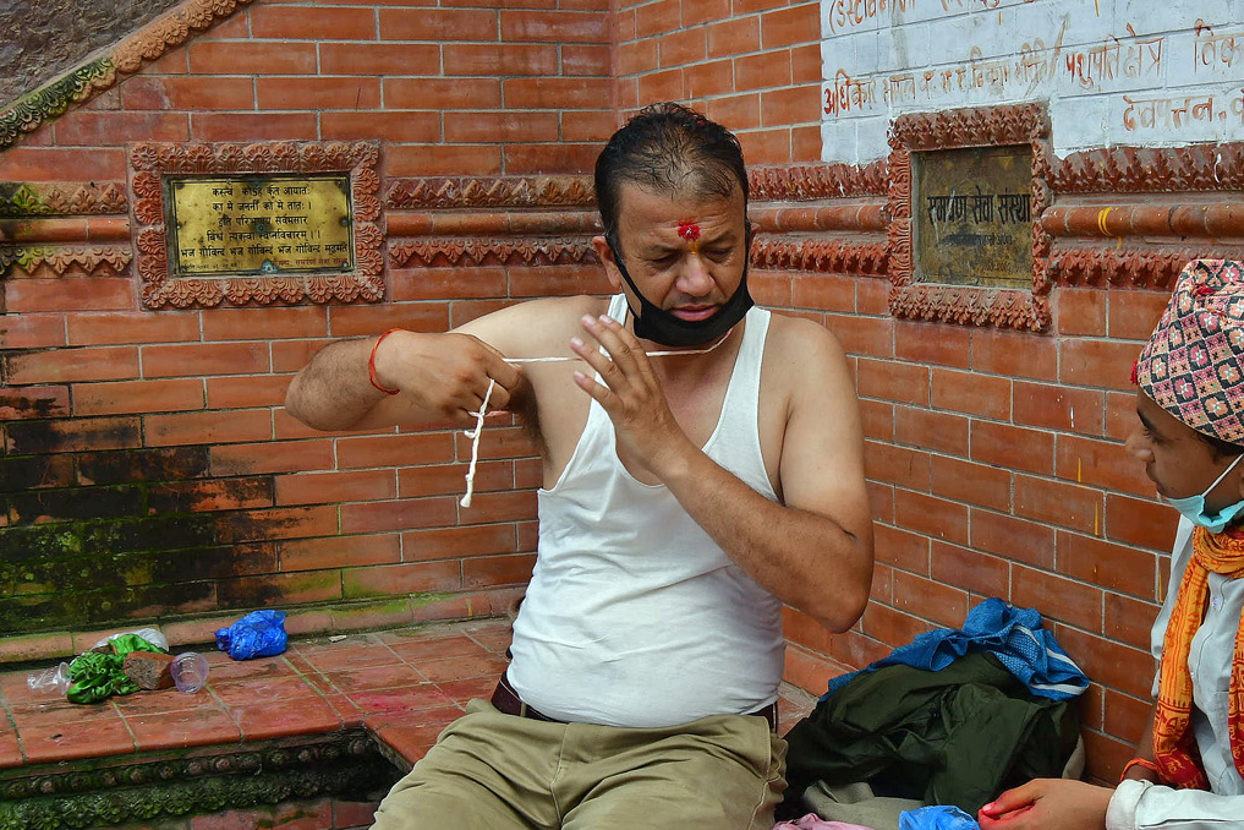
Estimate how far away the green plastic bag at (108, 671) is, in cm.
502.0
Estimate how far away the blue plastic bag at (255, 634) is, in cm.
546.1
